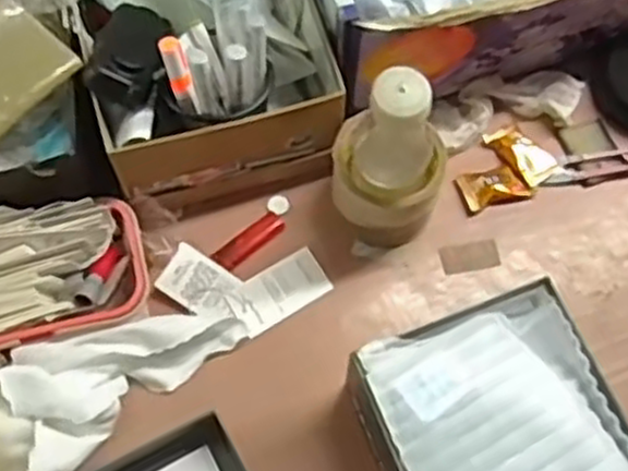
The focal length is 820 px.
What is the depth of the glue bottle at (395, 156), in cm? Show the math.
Opposite edges: (391, 67), (391, 247)
Actual size ≈ 13.7 cm
Size in the image = 247 - 67 = 180 px
Distance = focal length * actual size / size in the image = 820 * 13.7 / 180 = 62.4 cm
